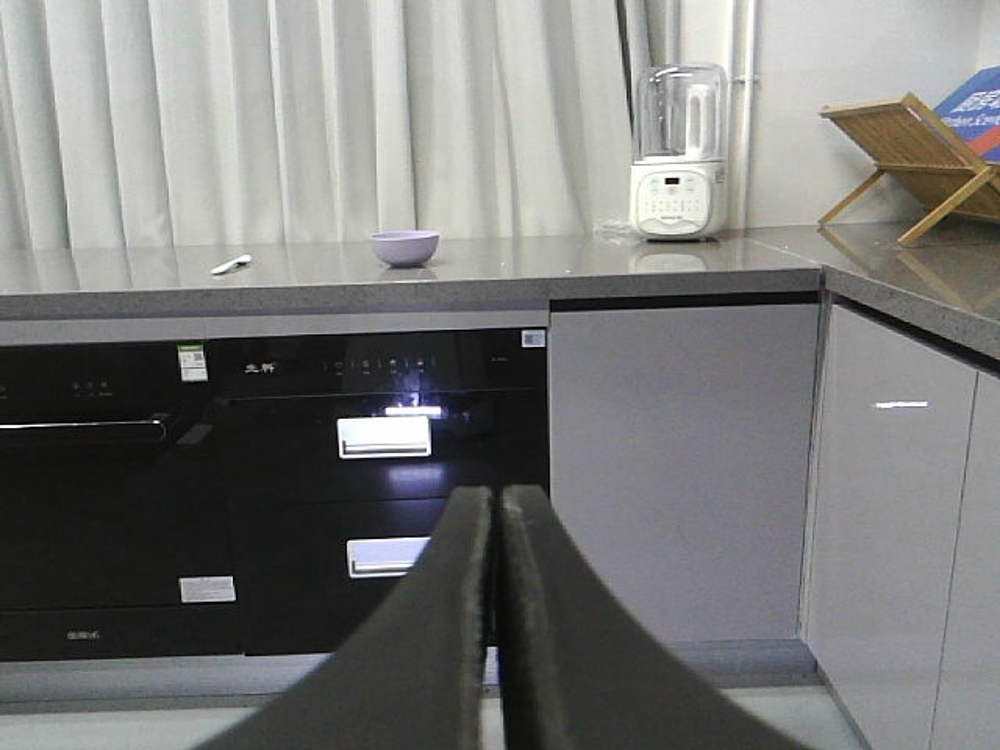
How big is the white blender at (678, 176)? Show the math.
Real size ~ 37.0 cm
Endpoints: (677, 238), (681, 65)
Size in the image = sqrt((681 - 677)**2 + (238 - 65)**2) = 173 px
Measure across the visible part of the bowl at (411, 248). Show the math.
Real size ~ 11.0 cm
Endpoints: (374, 250), (435, 247)
Size in the image = sqrt((435 - 374)**2 + (250 - 247)**2) = 61 px
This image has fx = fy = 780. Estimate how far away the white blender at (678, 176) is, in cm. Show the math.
Depth = focal length * real size / size in the image = 780 * 37.0 / 173 = 166.8 cm
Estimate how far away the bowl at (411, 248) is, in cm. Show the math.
Depth = focal length * real size / size in the image = 780 * 11.0 / 61 = 140.7 cm
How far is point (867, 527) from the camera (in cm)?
118.9
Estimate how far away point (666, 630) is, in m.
1.49
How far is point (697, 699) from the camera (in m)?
0.07
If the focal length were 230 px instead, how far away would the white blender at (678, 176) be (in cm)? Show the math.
Depth = focal length * real size / size in the image = 230 * 37.0 / 173 = 49.2 cm
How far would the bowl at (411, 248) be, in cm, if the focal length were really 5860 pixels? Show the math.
Depth = focal length * real size / size in the image = 5860 * 11.0 / 61 = 1056.7 cm
